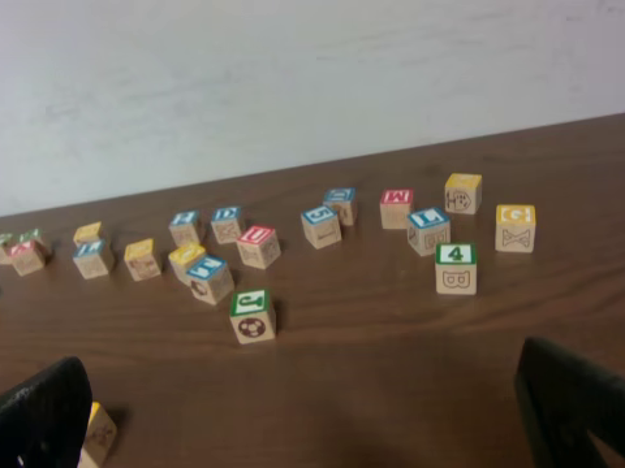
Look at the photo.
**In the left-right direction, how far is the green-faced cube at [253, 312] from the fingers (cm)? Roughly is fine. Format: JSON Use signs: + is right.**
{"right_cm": -3}

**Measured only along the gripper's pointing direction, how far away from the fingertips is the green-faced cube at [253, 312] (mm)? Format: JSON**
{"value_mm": 199}

